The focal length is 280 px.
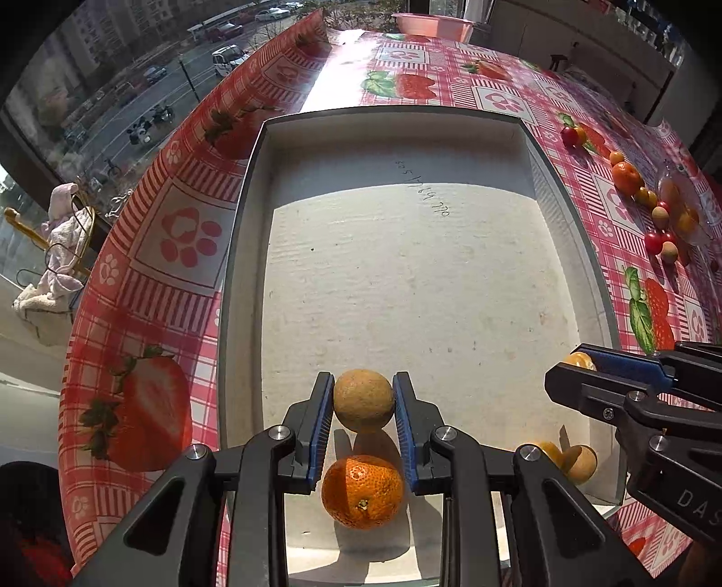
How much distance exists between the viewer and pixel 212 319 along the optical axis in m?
0.157

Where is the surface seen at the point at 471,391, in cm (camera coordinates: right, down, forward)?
(5.7, 4.4, 13.5)

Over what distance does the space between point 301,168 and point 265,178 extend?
0.031 m

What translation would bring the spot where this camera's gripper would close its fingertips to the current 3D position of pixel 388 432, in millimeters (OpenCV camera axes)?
(13, 28, 1)

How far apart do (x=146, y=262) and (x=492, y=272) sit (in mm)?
219

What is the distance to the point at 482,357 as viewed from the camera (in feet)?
0.462

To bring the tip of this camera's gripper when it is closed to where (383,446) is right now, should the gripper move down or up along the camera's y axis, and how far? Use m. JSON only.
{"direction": "down", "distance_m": 0.035}

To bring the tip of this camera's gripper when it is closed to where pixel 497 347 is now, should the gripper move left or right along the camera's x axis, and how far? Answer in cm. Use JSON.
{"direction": "right", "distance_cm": 7.4}

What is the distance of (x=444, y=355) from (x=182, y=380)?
0.156 metres

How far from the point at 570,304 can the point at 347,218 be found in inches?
6.28

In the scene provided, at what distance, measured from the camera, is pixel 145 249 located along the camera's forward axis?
13.7 cm

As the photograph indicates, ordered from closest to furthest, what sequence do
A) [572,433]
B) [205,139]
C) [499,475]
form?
[499,475] < [572,433] < [205,139]

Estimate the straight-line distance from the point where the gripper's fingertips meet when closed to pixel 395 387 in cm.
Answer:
2.5

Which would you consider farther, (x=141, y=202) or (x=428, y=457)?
(x=141, y=202)

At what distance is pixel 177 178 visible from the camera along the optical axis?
0.151 meters

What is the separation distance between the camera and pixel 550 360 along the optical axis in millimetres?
138

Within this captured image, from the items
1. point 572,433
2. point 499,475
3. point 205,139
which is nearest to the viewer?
point 499,475

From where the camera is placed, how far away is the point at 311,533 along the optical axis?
0.114 meters

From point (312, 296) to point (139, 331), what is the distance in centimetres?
11.6

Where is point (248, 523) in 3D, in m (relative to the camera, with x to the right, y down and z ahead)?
(-0.025, 0.046, 0.043)

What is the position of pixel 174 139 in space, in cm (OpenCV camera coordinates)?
(-13.1, -11.8, 13.3)

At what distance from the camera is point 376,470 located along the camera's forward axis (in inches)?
4.03

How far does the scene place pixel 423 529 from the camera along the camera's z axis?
11.3 cm

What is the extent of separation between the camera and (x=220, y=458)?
6.7 centimetres

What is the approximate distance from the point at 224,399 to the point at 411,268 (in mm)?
121

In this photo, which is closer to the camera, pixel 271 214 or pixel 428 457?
pixel 428 457

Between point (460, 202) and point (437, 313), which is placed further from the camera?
point (460, 202)
